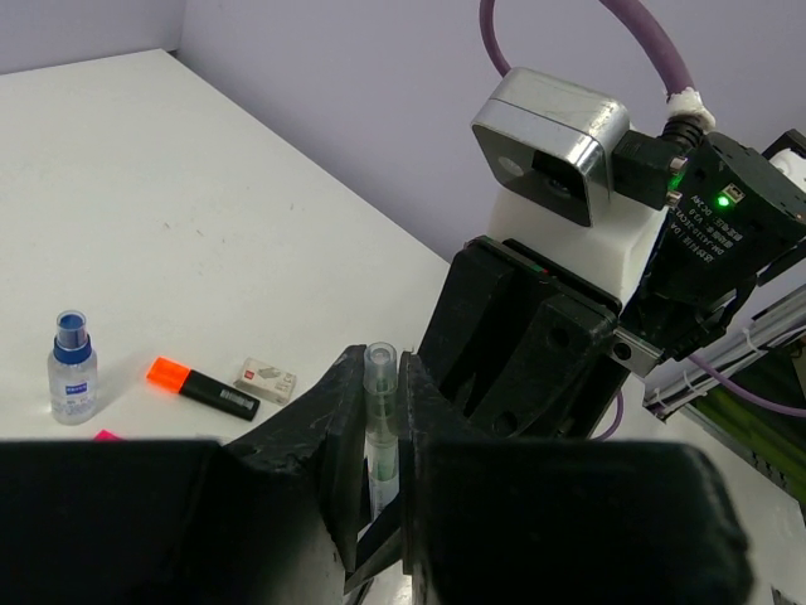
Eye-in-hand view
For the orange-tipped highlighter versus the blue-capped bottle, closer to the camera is the blue-capped bottle.
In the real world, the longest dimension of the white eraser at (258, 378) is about five centimetres.
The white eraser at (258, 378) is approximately three centimetres in width.
